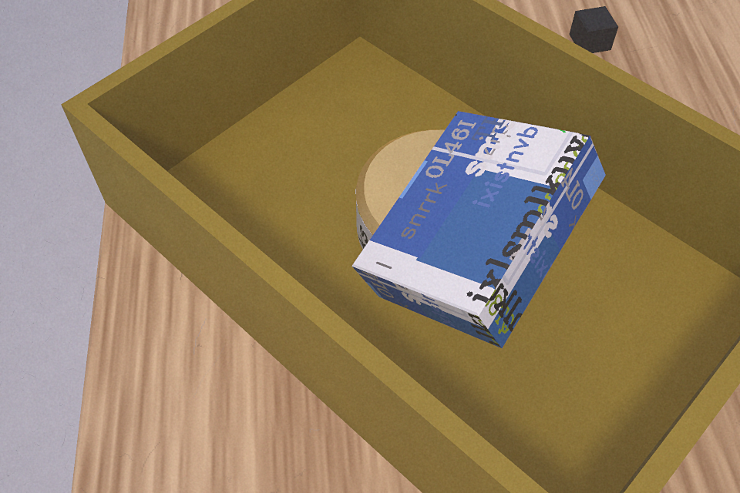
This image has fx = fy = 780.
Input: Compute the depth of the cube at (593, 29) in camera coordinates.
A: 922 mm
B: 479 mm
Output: B
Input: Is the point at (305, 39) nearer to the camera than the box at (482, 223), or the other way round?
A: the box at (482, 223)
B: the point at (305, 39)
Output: A
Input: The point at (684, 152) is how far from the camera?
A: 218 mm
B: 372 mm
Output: B
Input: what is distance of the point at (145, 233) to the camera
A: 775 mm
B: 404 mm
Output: B
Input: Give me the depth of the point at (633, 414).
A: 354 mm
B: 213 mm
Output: A
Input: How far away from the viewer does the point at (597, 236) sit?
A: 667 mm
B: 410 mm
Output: B
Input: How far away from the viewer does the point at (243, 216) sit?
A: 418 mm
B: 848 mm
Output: A
